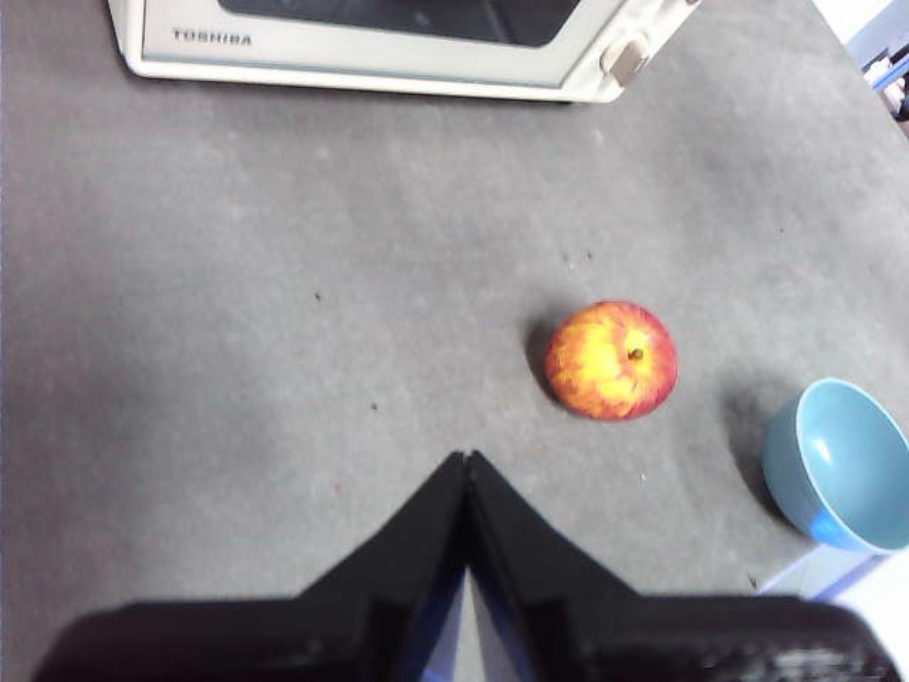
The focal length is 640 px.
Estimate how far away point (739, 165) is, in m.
0.625
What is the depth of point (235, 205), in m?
0.373
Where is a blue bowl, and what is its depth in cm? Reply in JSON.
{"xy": [834, 448], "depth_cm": 49.1}
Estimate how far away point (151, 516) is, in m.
0.288
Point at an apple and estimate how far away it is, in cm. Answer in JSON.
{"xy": [611, 354], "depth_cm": 38.2}
